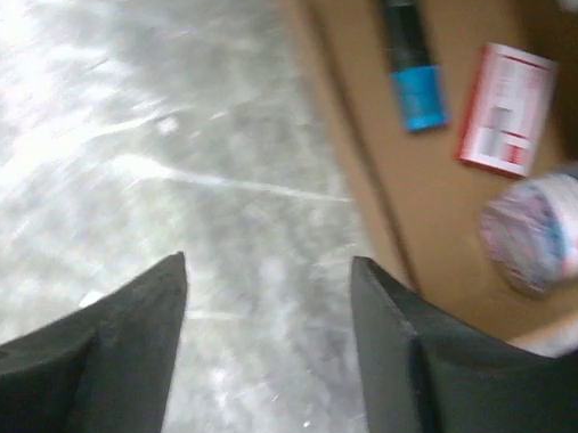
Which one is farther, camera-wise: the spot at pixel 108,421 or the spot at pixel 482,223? the spot at pixel 482,223
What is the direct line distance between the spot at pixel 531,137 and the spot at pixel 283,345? 187 mm
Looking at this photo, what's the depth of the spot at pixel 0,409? 54 mm
